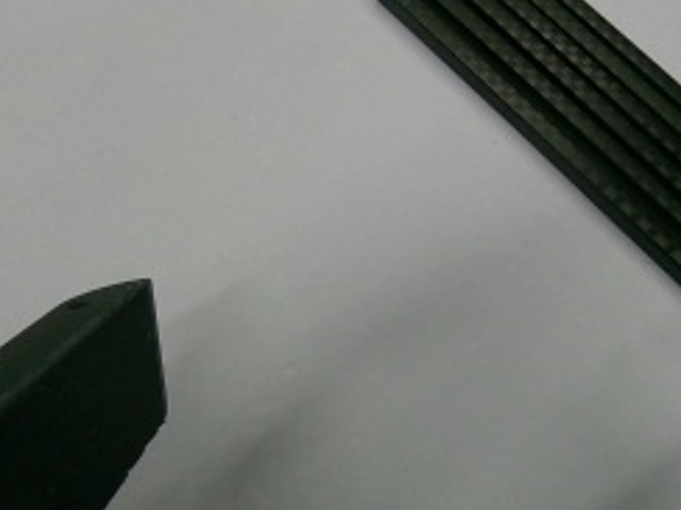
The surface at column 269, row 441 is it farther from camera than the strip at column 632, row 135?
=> no
